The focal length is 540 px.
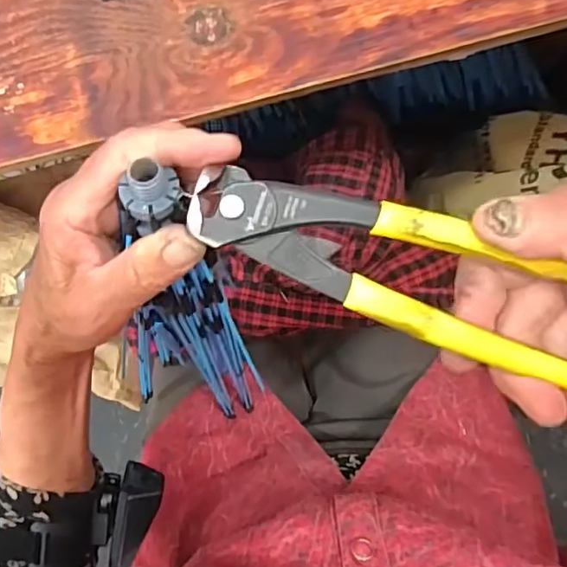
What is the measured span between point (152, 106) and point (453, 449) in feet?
1.179

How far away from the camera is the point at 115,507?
33.9 cm

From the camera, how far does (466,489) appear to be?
17.94 inches

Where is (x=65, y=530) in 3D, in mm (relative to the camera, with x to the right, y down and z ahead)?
(-134, 150, 316)

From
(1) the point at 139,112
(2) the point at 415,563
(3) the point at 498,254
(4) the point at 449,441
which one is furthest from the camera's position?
(4) the point at 449,441

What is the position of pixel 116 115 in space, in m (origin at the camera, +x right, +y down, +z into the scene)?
(-0.114, -0.114, 0.351)

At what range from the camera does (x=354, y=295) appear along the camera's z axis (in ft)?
0.722

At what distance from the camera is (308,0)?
0.356 meters

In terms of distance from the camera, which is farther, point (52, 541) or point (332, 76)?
point (332, 76)

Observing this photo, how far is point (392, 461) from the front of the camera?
0.446 m

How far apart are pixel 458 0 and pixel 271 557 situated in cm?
35.8

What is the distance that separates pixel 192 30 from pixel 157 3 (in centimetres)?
3.3

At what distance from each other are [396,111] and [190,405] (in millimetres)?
640

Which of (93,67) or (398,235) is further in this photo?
(93,67)

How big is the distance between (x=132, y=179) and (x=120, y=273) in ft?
0.140

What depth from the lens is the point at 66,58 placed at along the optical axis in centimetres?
35.7

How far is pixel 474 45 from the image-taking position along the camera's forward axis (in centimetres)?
35.7

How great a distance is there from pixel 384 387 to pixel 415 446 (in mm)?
76

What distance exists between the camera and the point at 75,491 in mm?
319

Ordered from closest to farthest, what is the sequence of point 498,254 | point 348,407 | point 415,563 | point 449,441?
point 498,254 → point 415,563 → point 449,441 → point 348,407

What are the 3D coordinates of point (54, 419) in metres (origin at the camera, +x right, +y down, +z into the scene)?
(-0.131, 0.077, 0.293)

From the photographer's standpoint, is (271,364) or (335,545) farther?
(271,364)

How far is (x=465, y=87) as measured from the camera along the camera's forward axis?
0.916 metres
